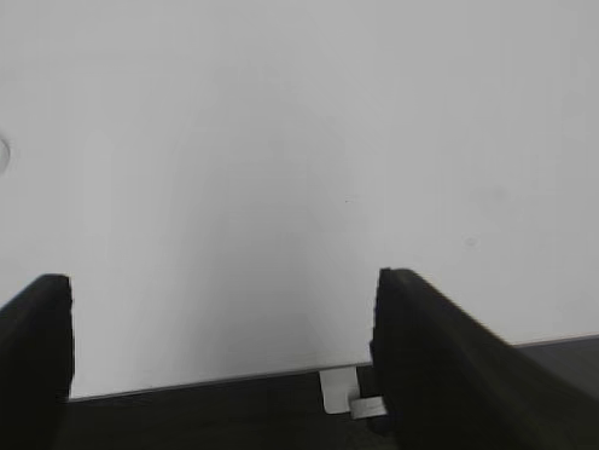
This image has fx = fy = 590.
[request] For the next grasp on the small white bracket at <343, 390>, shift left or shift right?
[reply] Right
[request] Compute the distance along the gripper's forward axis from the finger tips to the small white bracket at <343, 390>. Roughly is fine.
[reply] 17 centimetres
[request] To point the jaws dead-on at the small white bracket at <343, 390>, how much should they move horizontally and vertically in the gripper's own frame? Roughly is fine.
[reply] 7 centimetres to the right / 18 centimetres down
